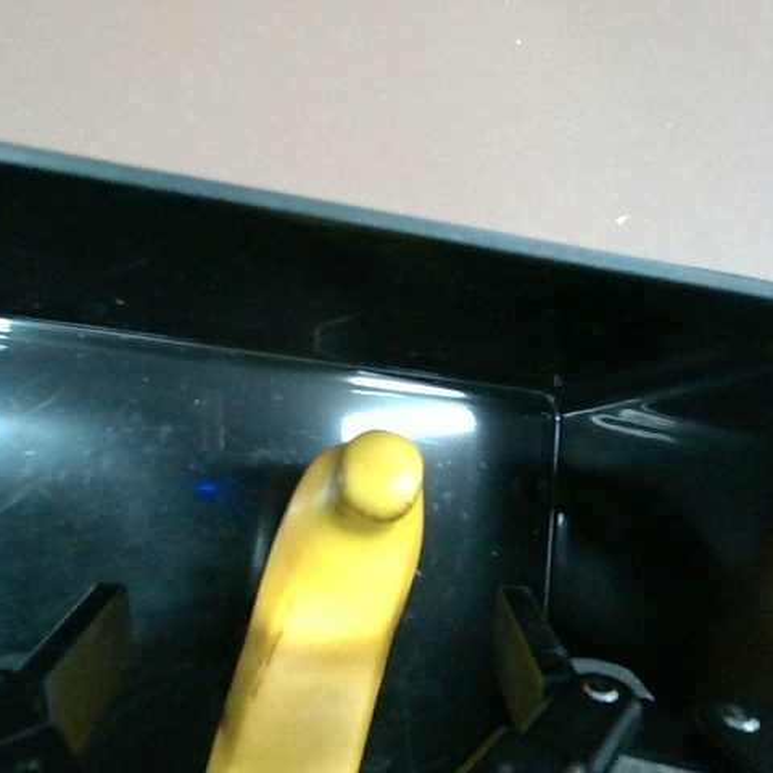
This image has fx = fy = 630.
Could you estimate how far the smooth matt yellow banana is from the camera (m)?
About 0.151 m.
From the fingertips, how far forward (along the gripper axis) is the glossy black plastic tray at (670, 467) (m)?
About 0.009 m.
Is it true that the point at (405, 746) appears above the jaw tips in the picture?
No.
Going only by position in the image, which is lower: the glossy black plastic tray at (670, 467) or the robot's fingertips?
The robot's fingertips.
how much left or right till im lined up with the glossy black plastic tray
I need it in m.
0.097 m right.
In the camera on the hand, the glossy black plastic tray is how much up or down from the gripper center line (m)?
0.041 m up.
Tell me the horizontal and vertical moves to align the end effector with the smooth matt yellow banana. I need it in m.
0.003 m right, 0.008 m up.
